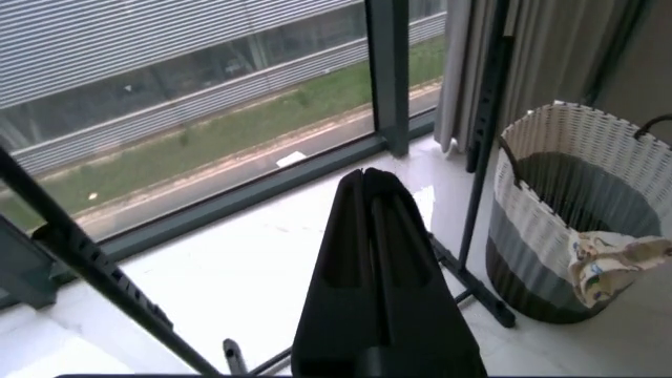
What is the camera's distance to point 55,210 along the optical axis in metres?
0.362

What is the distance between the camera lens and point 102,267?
0.401m

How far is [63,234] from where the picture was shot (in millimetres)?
362
